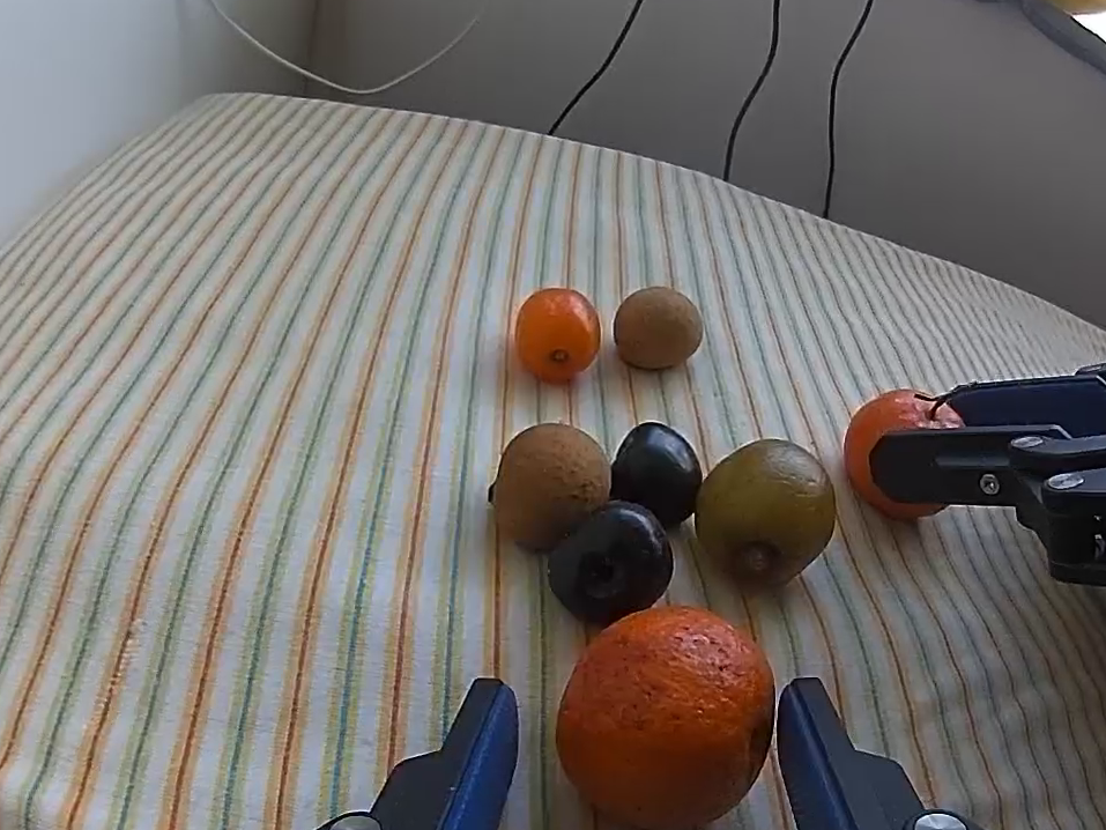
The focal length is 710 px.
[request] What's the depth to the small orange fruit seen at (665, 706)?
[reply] around 10.2 cm
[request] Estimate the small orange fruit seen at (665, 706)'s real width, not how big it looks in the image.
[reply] around 3.3 cm
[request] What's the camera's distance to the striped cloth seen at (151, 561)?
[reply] around 11.9 cm
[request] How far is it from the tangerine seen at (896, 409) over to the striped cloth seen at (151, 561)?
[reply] around 18.7 cm
